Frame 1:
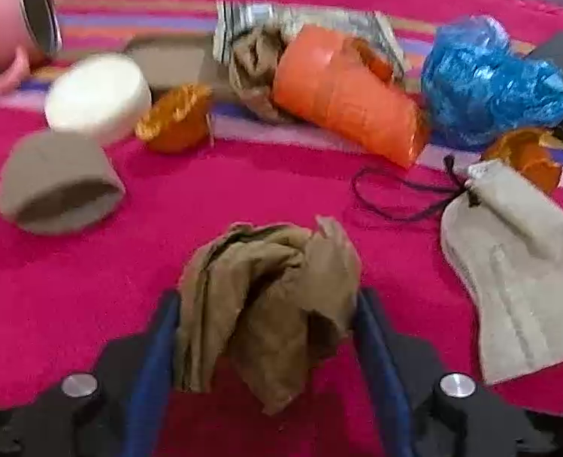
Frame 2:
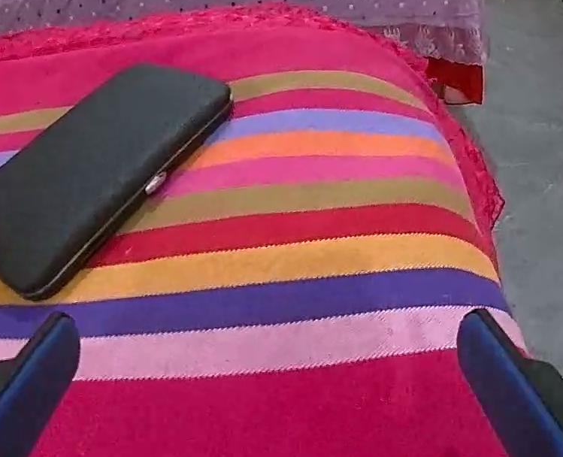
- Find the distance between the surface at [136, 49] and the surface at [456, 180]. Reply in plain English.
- Best guess: 21.8 centimetres.
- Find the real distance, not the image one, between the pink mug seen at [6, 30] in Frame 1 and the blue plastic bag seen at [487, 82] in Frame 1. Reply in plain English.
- Around 30.2 centimetres, point to point.
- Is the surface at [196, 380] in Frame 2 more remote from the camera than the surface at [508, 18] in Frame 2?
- no
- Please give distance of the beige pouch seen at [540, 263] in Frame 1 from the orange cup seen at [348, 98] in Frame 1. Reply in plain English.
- Close to 10.8 centimetres.
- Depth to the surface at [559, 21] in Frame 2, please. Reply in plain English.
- Its depth is about 165.6 centimetres.
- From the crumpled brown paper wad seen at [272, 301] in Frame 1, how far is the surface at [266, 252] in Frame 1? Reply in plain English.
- About 1.2 centimetres.
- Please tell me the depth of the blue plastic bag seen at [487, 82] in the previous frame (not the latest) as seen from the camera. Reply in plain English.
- It's about 19.4 centimetres away.
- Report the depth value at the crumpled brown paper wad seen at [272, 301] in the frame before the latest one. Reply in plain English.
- The camera is 10.8 centimetres from the crumpled brown paper wad seen at [272, 301] in the frame before the latest one.
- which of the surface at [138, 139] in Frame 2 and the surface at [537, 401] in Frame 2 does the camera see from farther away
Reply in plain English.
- The surface at [138, 139] in Frame 2 is the farther one.
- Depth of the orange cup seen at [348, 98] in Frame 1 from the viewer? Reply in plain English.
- 19.8 centimetres from the camera.
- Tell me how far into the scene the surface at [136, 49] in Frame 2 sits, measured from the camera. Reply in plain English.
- I'd say 28.4 centimetres.
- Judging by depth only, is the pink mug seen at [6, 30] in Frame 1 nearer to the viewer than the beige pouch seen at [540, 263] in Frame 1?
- no
